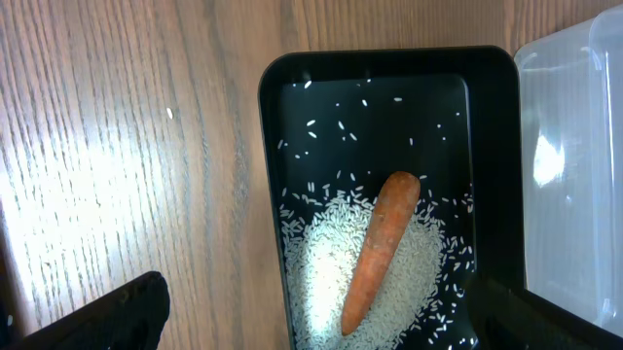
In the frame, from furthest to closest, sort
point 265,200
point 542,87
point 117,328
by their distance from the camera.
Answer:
point 542,87, point 265,200, point 117,328

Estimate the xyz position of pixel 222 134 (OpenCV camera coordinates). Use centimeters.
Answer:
(-6.3, -2.8, 21.8)

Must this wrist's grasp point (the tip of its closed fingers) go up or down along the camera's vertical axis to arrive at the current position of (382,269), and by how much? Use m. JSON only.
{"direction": "down", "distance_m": 0.035}

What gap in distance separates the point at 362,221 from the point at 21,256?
225mm

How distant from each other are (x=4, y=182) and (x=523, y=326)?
0.26 meters

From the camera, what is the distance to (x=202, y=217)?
219 mm

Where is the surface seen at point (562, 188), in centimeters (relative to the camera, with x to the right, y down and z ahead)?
(19.7, 1.0, 24.7)

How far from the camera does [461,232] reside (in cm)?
27.1

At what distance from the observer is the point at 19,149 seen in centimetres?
18.8

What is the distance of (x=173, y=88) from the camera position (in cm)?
20.7

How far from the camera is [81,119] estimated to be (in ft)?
0.64

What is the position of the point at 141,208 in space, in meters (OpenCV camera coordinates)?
(-0.114, 0.022, 0.209)

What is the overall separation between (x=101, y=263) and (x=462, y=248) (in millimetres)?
277

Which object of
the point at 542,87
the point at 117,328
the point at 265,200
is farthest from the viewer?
the point at 542,87

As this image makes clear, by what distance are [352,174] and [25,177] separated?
0.21 metres

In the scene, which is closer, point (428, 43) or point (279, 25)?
point (279, 25)

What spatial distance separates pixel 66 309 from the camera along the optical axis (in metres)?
0.20

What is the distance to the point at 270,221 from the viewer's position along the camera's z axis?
0.23 meters

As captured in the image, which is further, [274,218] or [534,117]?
[534,117]

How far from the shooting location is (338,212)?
0.24m

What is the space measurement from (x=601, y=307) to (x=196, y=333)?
300mm

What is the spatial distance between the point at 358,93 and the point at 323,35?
49 mm

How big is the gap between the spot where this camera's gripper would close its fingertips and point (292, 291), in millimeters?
152

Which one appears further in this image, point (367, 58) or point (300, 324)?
point (300, 324)

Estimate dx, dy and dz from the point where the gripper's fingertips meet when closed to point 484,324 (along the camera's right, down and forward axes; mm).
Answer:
(46, 5, -13)

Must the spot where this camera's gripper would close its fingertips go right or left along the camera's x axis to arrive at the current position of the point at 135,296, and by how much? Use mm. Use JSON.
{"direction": "left", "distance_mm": 46}

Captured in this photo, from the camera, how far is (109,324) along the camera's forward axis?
7.4cm
